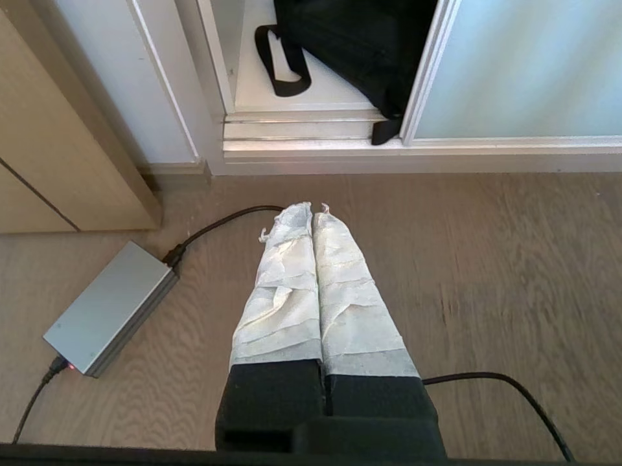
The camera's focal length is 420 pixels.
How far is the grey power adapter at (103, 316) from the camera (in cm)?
67.6
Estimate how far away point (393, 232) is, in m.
0.793
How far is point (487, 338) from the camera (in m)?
0.699
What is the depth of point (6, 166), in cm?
60.6
